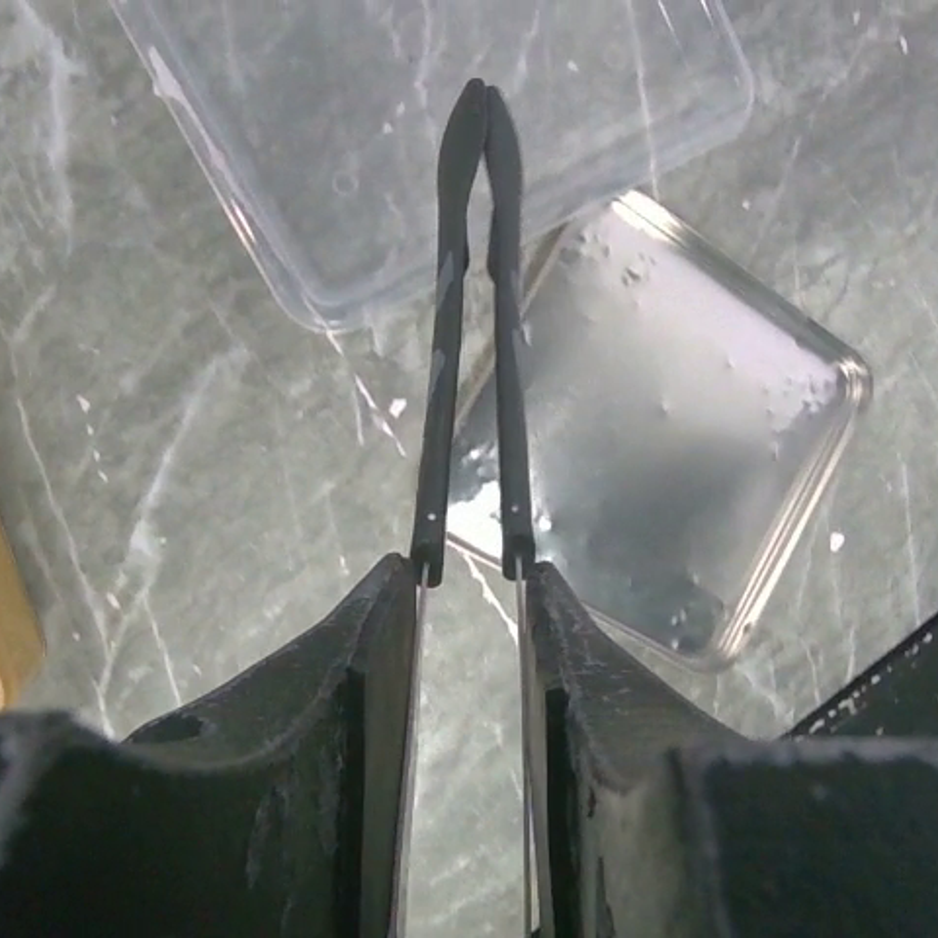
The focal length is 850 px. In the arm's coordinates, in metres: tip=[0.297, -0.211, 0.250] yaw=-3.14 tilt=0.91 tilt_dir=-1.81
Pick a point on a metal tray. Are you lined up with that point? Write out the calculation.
Metal tray: pixel (696, 391)
Where the gripper would land, going straight down: (339, 506)
Offset right in the picture ≈ 0.173 m
Offset up in the picture ≈ 0.058 m
Picture right, in the arm's axes = (cos(yaw), sin(yaw)) = (cos(-3.14), sin(-3.14)) = (-1.000, -0.002)
Picture up, in the arm's axes = (-sin(yaw), cos(yaw)) = (0.002, -1.000)
Move = offset right · picture right + offset up · picture up = 0.173 · (-1.000, -0.002) + 0.058 · (0.002, -1.000) = (-0.173, -0.058) m
Goal = tip + move = (0.297, -0.211) + (-0.173, -0.058) = (0.124, -0.269) m
Distance to move = √((-0.173)² + (-0.058)²) = 0.182 m
Lined up (within 0.02 m)? 0.182 ≥ 0.02, so no
